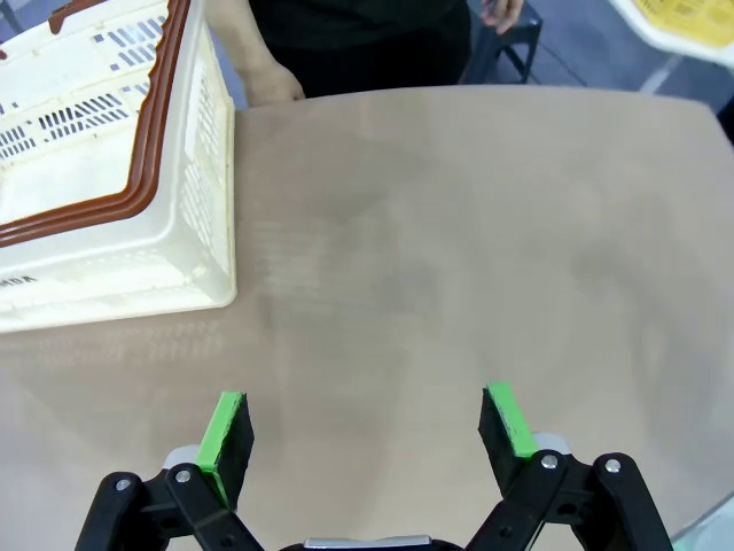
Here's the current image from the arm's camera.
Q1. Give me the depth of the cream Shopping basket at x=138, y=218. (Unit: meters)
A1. ~0.209 meters

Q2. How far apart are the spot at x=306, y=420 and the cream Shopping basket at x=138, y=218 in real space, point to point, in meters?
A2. ~0.229 meters

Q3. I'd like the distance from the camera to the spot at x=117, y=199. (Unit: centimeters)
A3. ~18.8 centimeters

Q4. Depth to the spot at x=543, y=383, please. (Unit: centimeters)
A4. ~37.4 centimeters

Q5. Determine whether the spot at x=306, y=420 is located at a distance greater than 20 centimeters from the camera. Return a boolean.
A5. True

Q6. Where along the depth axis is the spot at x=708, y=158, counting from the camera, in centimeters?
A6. ~47.8 centimeters

